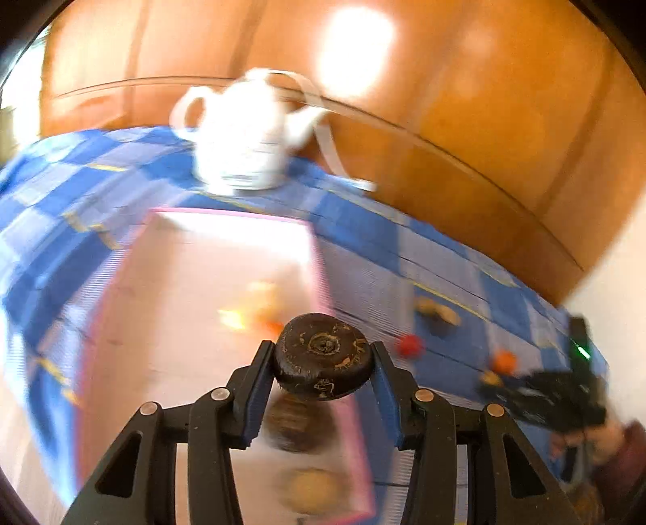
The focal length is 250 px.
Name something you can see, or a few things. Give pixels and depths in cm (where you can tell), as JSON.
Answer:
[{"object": "dark brown water chestnut", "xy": [323, 357]}, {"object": "pink tray", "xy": [202, 370], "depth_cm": 16.8}]

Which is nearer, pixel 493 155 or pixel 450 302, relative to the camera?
pixel 450 302

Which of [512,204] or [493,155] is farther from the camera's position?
[512,204]

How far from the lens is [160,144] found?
411 millimetres

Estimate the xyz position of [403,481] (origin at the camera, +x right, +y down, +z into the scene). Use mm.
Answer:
(69, 168, 149)

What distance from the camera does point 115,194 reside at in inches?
10.06

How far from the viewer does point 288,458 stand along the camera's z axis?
5.65 inches

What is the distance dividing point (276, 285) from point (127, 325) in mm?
153

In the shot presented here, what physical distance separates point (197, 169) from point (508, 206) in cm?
64.9

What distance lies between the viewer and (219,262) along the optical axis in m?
0.245

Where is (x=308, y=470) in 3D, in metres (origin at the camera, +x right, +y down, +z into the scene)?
(-0.008, 0.118, 0.122)

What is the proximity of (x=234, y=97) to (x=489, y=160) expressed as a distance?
485 mm

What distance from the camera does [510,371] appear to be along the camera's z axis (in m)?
0.249

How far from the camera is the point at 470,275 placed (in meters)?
0.417

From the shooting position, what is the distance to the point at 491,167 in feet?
1.277

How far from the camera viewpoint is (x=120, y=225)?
22.6 centimetres

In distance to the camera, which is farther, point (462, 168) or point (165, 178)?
point (462, 168)

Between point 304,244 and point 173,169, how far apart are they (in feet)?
0.955
